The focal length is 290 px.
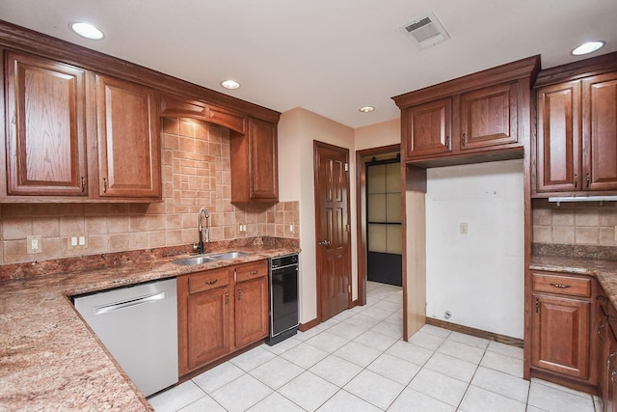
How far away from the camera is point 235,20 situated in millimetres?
1720

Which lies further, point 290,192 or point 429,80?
point 290,192

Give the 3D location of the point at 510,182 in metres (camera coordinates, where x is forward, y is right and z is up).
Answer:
(2.85, 2.00, 0.23)

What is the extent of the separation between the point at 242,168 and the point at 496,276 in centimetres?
291

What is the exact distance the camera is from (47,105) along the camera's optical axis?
188 cm

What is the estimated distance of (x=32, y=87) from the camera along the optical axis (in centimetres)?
182

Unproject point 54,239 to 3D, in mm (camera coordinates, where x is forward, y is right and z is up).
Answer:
(2145, -1896, -252)

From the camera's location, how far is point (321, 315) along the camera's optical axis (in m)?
3.44

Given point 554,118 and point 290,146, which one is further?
point 290,146

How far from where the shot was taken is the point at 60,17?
1.65m

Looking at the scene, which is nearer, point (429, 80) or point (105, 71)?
point (105, 71)

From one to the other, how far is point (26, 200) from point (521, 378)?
377cm

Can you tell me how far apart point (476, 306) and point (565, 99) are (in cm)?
209

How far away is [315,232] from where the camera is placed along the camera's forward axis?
3.39 meters

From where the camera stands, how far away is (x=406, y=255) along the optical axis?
297 cm

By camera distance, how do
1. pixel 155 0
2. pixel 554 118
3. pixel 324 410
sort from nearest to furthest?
pixel 155 0
pixel 324 410
pixel 554 118

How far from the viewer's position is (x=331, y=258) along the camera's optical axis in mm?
3625

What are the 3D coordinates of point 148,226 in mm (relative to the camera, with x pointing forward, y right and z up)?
(2650, -1471, -187)

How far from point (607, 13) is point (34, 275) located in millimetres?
4059

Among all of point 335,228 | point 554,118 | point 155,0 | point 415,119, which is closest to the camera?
point 155,0

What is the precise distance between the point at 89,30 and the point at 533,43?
293 cm

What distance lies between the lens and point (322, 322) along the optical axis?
345 centimetres

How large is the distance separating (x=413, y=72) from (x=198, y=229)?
8.28ft
